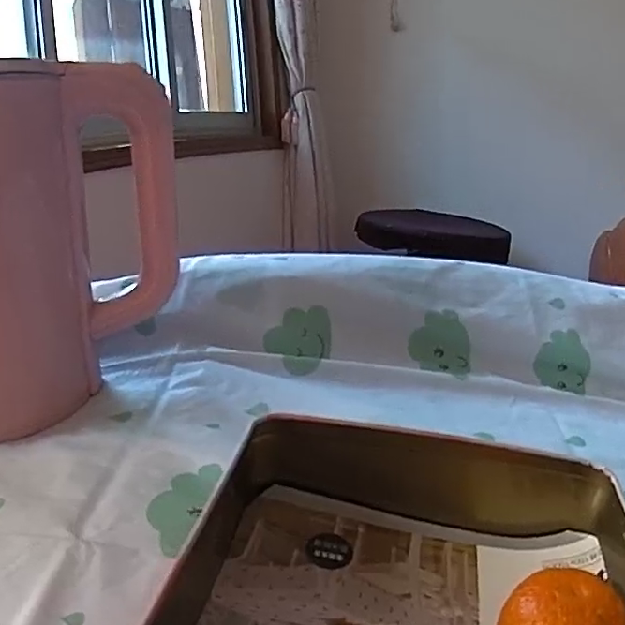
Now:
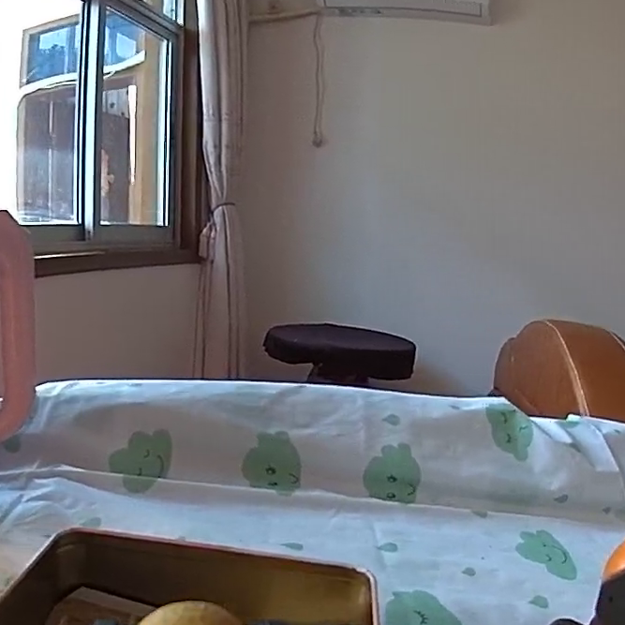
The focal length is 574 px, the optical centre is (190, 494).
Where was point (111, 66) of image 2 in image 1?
out of view
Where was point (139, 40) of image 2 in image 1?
out of view
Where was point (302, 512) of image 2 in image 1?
[482, 398]
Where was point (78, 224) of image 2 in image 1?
hidden
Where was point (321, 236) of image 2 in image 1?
[406, 121]
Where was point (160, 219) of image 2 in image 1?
[238, 106]
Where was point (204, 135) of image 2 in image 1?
[277, 21]
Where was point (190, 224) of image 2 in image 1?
[270, 110]
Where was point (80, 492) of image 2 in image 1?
[235, 375]
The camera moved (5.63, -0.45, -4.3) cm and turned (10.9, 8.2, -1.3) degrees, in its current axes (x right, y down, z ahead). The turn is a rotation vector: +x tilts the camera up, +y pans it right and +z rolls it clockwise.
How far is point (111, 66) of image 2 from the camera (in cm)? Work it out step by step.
Match in image 1: out of view, so can't triangulate
Estimated depth ~ 164.9 cm
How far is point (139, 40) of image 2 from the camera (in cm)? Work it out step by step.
Match in image 1: out of view, so can't triangulate
Estimated depth ~ 174.3 cm
